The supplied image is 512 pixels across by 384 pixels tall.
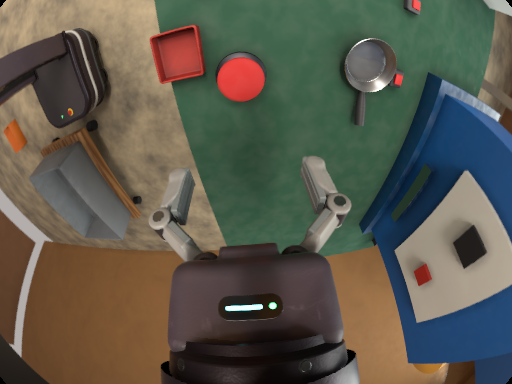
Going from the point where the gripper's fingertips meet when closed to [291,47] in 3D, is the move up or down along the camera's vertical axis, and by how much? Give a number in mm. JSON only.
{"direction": "up", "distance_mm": 234}

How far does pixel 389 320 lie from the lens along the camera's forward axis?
64.92 inches

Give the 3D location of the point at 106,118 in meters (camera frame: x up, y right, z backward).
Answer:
(0.530, -1.077, -1.000)

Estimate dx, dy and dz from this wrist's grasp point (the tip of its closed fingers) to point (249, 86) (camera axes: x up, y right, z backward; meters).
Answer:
(0.153, -0.004, -0.151)

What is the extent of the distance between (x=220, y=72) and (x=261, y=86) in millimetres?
69

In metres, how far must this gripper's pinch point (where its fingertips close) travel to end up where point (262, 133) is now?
0.294

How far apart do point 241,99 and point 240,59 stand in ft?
0.225

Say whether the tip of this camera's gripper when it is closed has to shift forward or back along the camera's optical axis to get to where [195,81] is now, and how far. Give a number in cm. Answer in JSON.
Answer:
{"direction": "forward", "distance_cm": 17.4}

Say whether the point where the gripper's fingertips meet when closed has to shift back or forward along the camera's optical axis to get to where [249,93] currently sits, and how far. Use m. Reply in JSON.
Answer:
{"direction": "forward", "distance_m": 0.160}

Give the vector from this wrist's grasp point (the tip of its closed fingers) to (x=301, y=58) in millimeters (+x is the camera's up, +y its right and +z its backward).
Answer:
(222, 87, -153)

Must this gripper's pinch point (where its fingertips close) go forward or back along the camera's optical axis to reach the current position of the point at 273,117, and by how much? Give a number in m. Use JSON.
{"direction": "forward", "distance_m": 0.245}

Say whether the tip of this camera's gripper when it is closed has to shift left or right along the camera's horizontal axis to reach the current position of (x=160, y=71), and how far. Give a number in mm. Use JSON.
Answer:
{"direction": "left", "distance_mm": 157}

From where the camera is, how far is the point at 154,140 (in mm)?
1210

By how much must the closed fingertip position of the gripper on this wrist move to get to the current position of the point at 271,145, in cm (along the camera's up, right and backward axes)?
(9.0, 4.1, -29.7)

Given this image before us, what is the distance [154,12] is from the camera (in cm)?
57.9

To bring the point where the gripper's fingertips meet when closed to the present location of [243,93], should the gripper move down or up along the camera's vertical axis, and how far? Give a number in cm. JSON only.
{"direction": "up", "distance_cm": 14.5}

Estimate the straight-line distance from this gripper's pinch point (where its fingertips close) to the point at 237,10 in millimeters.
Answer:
287

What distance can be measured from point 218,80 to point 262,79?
2.74 inches

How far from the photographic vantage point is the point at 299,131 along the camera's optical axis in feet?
1.285

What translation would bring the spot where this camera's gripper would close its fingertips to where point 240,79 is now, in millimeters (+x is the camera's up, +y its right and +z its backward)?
(161, -18, -141)
